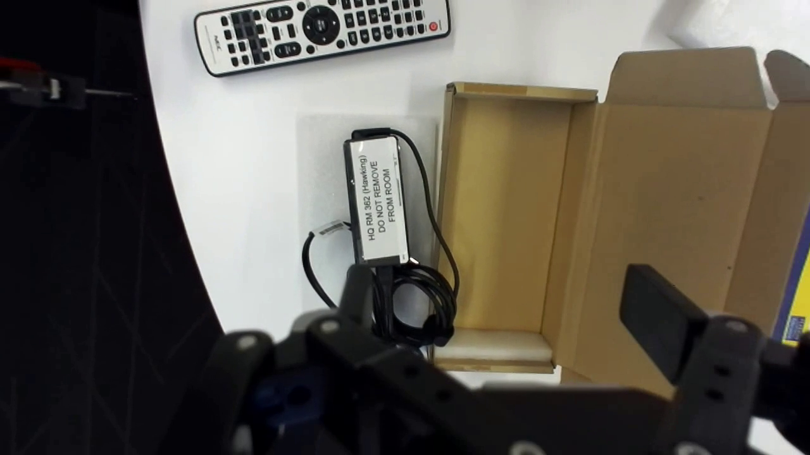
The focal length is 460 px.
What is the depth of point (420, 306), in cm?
45.6
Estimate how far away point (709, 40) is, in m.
0.42
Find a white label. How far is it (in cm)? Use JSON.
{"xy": [375, 153], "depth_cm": 39.9}
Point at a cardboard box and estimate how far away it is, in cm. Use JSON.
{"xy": [595, 200], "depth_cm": 39.1}
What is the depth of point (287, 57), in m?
0.37
